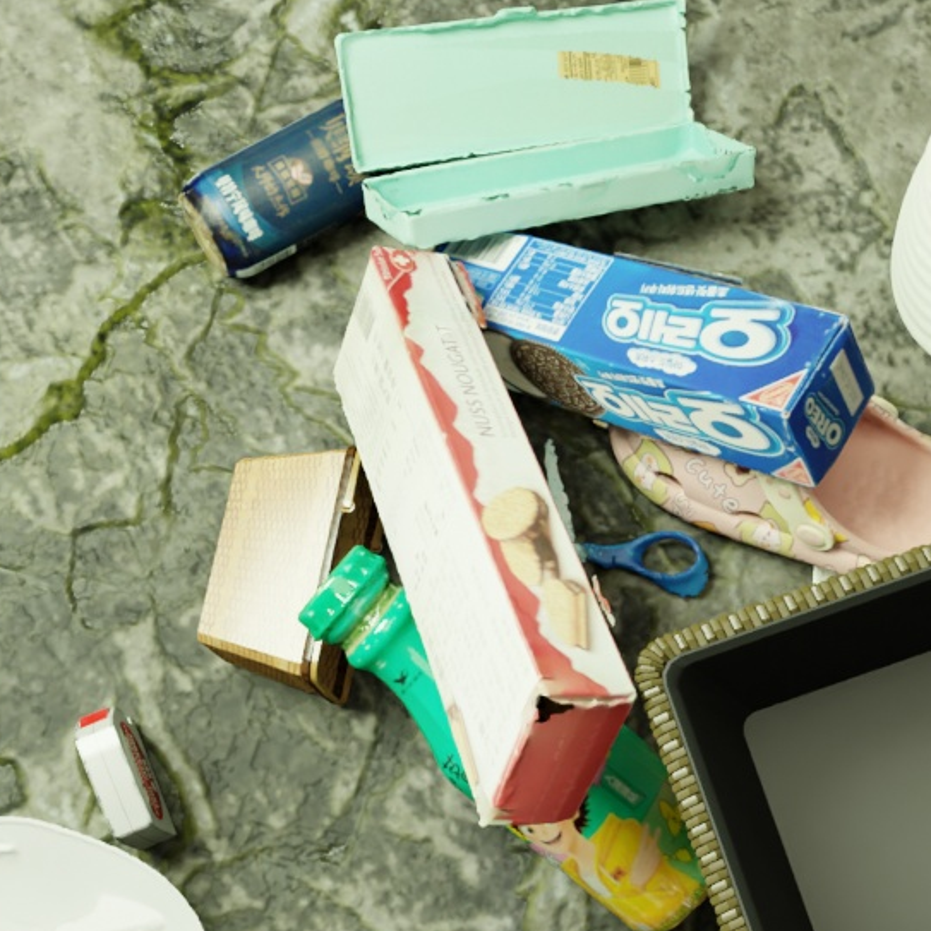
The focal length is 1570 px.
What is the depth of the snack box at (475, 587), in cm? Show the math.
Opposite edges: (380, 248), (574, 818)
Real size ~ 24.7 cm
Size in the image = sqrt((574 - 380)**2 + (818 - 248)**2) = 602 px
Distance from the camera = focal length * real size / size in the image = 1570 * 24.7 / 602 = 64.4 cm
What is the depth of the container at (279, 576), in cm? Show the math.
Opposite edges: (350, 446), (298, 689)
Real size ~ 11.6 cm
Size in the image = sqrt((350 - 298)**2 + (689 - 446)**2) = 249 px
Distance from the camera = focal length * real size / size in the image = 1570 * 11.6 / 249 = 73.1 cm
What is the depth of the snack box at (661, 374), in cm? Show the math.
Opposite edges: (446, 255), (873, 386)
Real size ~ 20.3 cm
Size in the image = sqrt((873 - 446)**2 + (386 - 255)**2) = 447 px
Distance from the camera = focal length * real size / size in the image = 1570 * 20.3 / 447 = 71.3 cm
